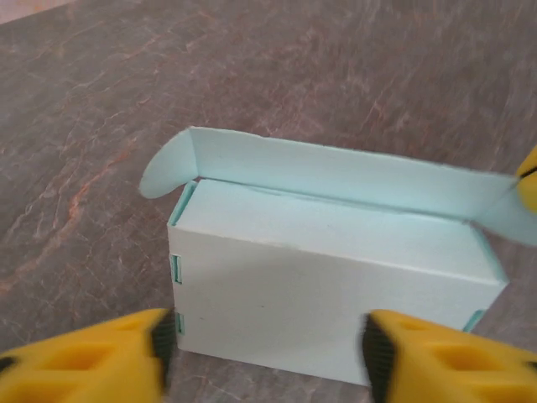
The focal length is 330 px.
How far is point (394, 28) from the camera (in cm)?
40.2
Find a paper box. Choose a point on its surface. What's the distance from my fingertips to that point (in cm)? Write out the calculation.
Where the fingertips would meet: pixel (268, 324), depth ≈ 9.4 cm
Paper box: pixel (297, 238), depth ≈ 14.8 cm
Ahead = object depth − fingertip depth = 14.8 − 9.4 = 5.4 cm
Right of the fingertips ≈ 1.4 cm
Down from the fingertips ≈ -1.8 cm
Straight-line distance = √(ahead² + right² + down²) = √(5.4² + 1.4² + (-1.8)²) = 5.9 cm
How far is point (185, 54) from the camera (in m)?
0.364
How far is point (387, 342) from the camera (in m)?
0.077
